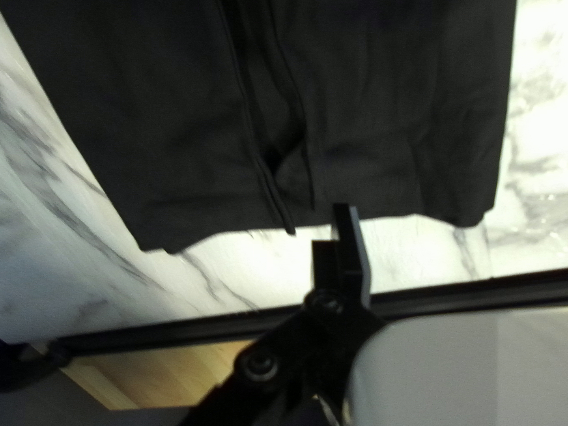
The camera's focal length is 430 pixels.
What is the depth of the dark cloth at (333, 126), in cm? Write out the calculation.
Real size ≈ 23.7 cm
Endpoints: (64, 126), (503, 126)
Size in the image = 503 − 64 = 439 px
Depth = focal length × real size ÷ size in the image = 430 × 23.7 ÷ 439 = 23.2 cm
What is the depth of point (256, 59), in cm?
21.2
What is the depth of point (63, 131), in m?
0.265
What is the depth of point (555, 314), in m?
0.082
